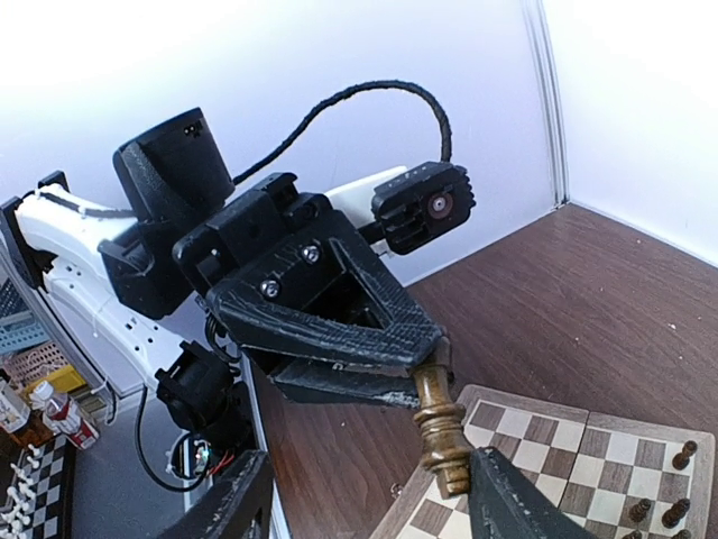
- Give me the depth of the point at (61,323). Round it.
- Approximately 50 centimeters.
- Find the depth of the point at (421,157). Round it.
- It's about 64 centimeters away.
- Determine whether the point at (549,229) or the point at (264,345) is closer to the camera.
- The point at (264,345) is nearer.
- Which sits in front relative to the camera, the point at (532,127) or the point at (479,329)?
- The point at (479,329) is the nearer one.
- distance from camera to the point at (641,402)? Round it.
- That's 32 centimeters.
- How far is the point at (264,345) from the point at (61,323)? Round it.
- roughly 61 centimeters
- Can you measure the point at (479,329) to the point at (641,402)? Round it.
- I get 24 centimeters.
